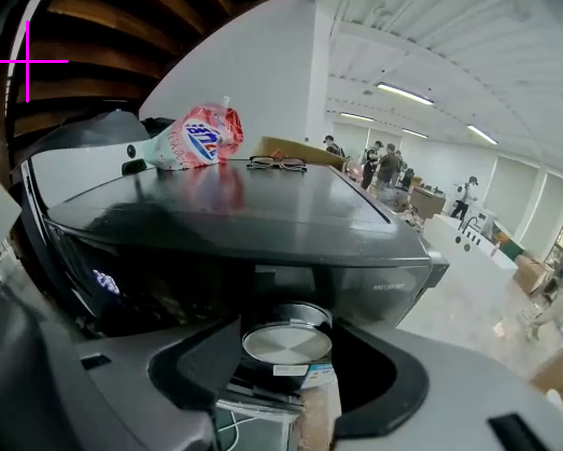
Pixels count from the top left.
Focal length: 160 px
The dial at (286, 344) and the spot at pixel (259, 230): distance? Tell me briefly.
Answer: Around 3.4 in, point to point.
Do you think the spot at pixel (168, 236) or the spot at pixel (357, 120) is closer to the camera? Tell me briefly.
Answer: The spot at pixel (168, 236), I think.
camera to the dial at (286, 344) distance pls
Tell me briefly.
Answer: Approximately 3.9 in.
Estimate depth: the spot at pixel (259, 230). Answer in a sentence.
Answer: The camera is 4.7 in from the spot at pixel (259, 230).
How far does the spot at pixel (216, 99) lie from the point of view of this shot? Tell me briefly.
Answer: Looks like 48.2 in.
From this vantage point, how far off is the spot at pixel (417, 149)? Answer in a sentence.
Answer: Its depth is about 179.2 in.
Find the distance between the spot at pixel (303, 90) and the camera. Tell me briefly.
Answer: Roughly 47.0 in.
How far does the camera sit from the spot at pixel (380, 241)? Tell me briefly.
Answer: Somewhere near 4.4 in.
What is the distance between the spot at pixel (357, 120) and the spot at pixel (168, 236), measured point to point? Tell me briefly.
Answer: Best guess: 276.4 in.
